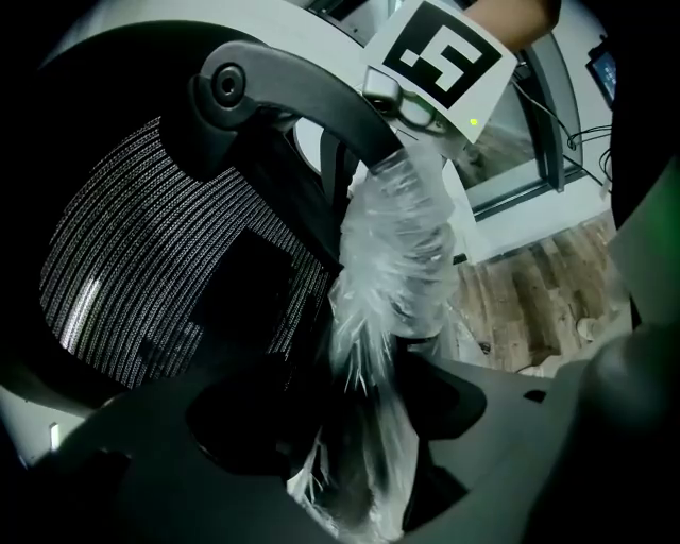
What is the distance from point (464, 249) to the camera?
0.94 metres

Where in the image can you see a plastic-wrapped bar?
(397, 255)

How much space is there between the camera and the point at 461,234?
862 millimetres

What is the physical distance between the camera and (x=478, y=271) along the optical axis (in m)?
0.93
